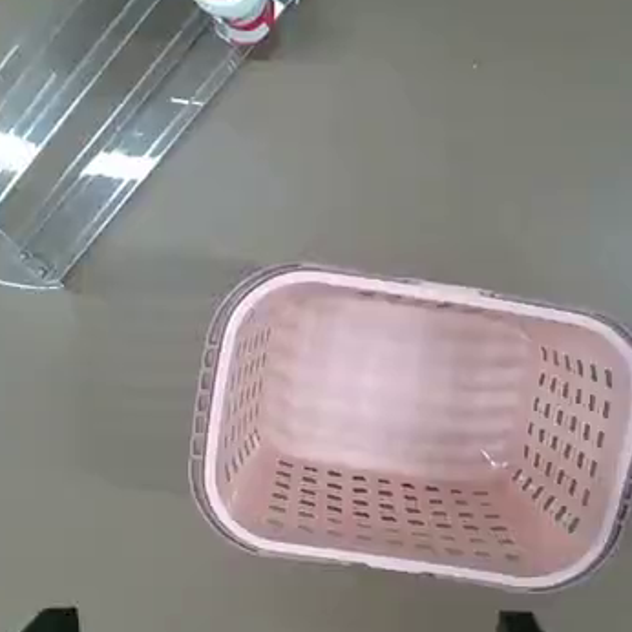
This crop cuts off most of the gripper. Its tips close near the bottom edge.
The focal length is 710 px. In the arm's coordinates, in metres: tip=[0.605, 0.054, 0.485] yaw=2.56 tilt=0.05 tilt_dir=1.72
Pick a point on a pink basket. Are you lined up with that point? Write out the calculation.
Pink basket: pixel (572, 437)
Where the gripper would land: (311, 360)
Error right in the picture ≈ 0.202 m
Error up in the picture ≈ -0.049 m
Picture right, in the arm's axes = (cos(yaw), sin(yaw)) = (cos(2.56), sin(2.56)) = (-0.836, 0.549)
Picture up, in the arm's axes = (-sin(yaw), cos(yaw)) = (-0.549, -0.836)
Move = error right · picture right + error up · picture up = 0.202 · (-0.836, 0.549) + (-0.049) · (-0.549, -0.836) = (-0.142, 0.152) m
New position = tip + move = (0.605, 0.054) + (-0.142, 0.152) = (0.463, 0.206) m
Distance to move = √((-0.142)² + 0.152²) = 0.208 m
Lined up (within 0.02 m)? 0.208 ≥ 0.02, so no
